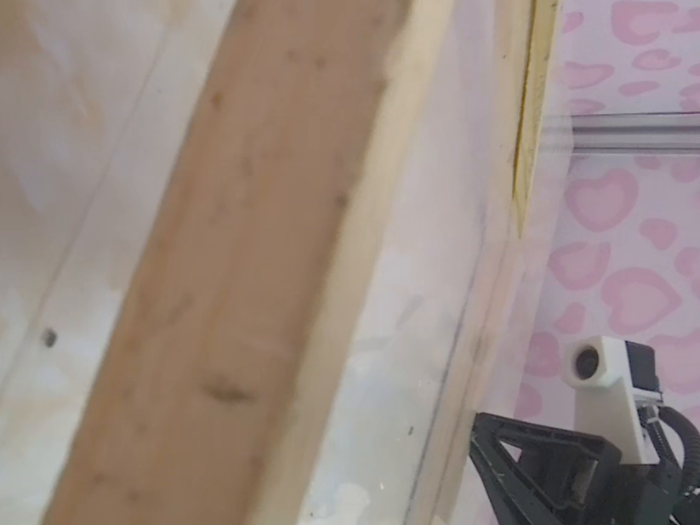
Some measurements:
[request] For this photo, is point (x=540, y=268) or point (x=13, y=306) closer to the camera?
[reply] point (x=13, y=306)
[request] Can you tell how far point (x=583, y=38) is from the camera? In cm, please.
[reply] 62.1
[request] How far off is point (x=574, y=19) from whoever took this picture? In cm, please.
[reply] 59.5
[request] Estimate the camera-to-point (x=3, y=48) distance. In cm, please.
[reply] 8.2
